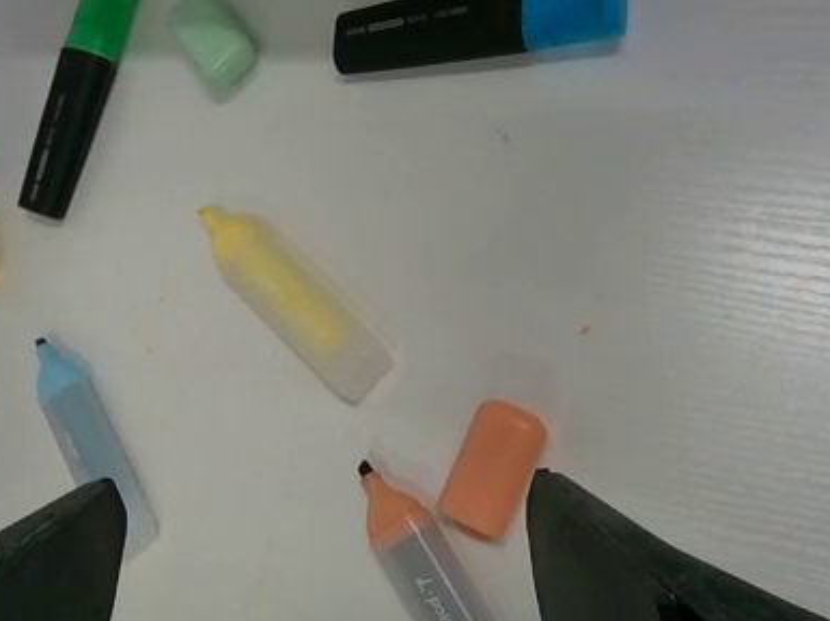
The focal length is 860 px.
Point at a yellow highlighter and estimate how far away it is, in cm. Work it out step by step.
Position in the image: (289, 294)
Endpoints: (265, 321), (315, 270)
Span in the image = √((315 − 265)² + (321 − 270)²) = 71 px
Real span ≈ 2.7 cm
Distance = focal length × real span ÷ span in the image = 860 × 2.7 ÷ 71 = 32.7 cm
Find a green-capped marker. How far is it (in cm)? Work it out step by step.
Position in the image: (87, 61)
Endpoints: (50, 87), (103, 105)
Span in the image = √((103 − 50)² + (105 − 87)²) = 56 px
Real span ≈ 2.4 cm
Distance = focal length × real span ÷ span in the image = 860 × 2.4 ÷ 56 = 36.9 cm
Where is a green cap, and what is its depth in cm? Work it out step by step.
Position in the image: (106, 7)
Endpoints: (79, 8), (130, 25)
Span in the image = √((130 − 79)² + (25 − 8)²) = 54 px
Real span ≈ 2.3 cm
Distance = focal length × real span ÷ span in the image = 860 × 2.3 ÷ 54 = 36.6 cm
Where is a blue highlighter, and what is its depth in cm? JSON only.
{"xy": [561, 7], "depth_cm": 27.8}
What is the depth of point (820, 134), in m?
0.255
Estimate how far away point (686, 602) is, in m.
0.089
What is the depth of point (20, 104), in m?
0.399
